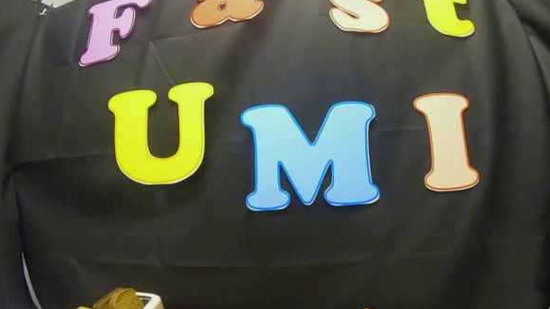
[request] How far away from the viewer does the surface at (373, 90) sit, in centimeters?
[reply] 77.5 cm
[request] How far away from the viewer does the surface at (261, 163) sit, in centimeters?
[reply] 76.5 cm
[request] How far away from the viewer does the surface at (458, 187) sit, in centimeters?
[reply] 71.4 cm
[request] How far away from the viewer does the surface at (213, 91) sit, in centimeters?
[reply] 80.2 cm
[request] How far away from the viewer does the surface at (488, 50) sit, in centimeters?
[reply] 75.6 cm
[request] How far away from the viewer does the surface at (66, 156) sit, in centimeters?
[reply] 78.9 cm
